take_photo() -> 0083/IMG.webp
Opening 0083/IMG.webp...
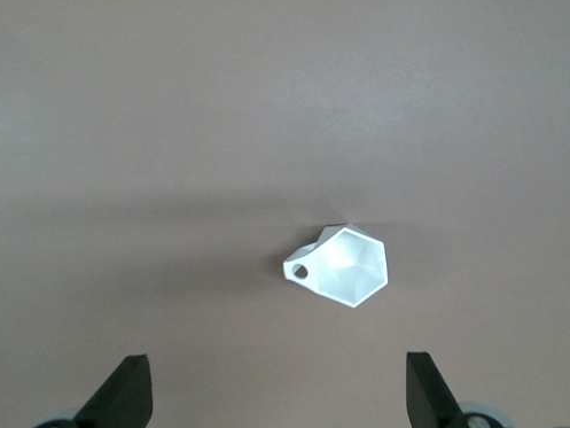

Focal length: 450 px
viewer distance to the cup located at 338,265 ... 52.6 cm
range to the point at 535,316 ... 56.1 cm
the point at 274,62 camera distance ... 52.4 cm
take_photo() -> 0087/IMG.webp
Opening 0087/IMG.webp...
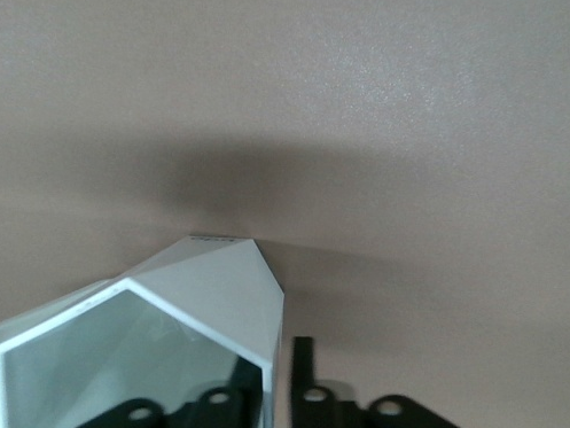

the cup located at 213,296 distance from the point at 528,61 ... 15.7 cm
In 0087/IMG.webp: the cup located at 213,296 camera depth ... 14.5 cm
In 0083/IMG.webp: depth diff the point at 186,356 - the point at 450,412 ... 46.9 cm
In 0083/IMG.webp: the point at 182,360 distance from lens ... 59.1 cm
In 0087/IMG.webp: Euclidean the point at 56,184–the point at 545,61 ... 22.2 cm
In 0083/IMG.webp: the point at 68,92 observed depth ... 54.1 cm
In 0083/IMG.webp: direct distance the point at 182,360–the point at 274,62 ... 39.7 cm
